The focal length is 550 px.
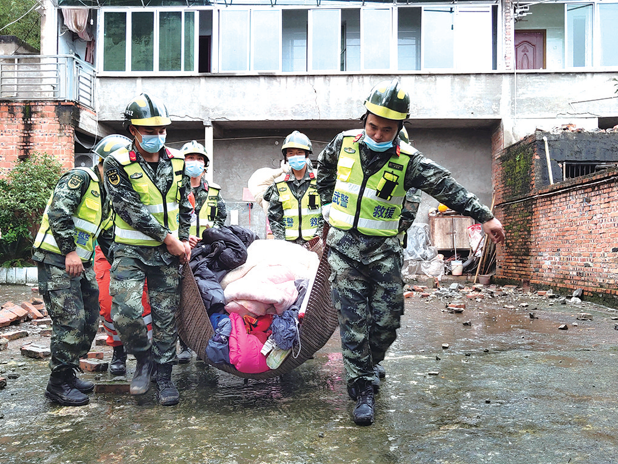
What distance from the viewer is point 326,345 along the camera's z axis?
225 inches

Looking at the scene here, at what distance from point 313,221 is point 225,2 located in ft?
38.8

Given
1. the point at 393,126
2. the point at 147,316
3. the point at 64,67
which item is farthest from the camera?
the point at 64,67

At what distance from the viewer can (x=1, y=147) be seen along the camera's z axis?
13.8 meters

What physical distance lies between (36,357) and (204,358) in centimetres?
241

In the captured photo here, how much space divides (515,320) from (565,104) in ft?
32.7

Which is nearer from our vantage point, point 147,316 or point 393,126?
point 393,126

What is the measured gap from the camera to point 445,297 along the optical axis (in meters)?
10.6

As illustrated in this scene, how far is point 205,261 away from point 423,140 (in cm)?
1320

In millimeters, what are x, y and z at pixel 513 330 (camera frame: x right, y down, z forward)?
(2504, 1203, 6664)

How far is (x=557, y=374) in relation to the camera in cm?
438

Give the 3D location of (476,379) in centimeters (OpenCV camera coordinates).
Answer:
(130, 115, 423)

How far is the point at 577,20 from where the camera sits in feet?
52.0

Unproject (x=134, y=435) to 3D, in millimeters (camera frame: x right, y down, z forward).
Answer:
(-980, 1141, 3065)

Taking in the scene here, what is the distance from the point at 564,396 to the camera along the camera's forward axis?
12.3 ft

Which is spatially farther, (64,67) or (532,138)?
(64,67)

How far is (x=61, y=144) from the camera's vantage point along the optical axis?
13.8 metres

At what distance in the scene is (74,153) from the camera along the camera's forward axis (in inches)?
573

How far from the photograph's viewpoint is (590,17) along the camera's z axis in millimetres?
15716

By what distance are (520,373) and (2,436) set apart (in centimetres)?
370

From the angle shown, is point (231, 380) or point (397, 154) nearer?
point (397, 154)

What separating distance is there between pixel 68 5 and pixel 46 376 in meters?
14.5

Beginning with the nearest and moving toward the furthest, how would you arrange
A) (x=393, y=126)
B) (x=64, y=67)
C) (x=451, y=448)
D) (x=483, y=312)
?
(x=451, y=448) < (x=393, y=126) < (x=483, y=312) < (x=64, y=67)
